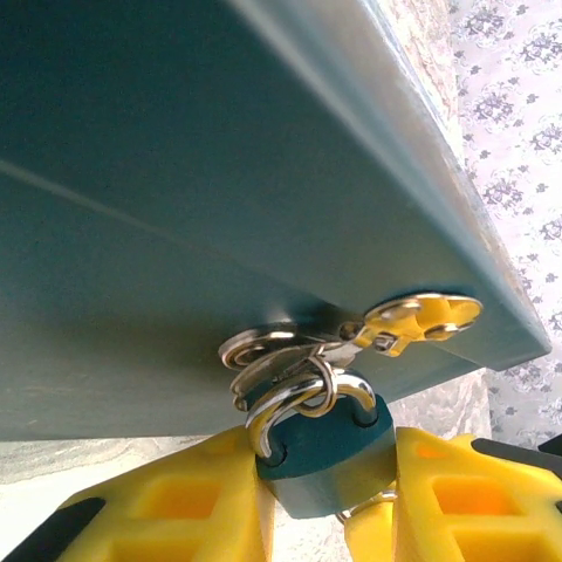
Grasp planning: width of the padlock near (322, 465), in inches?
about 0.9 in

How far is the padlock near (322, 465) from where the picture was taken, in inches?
about 3.0 in

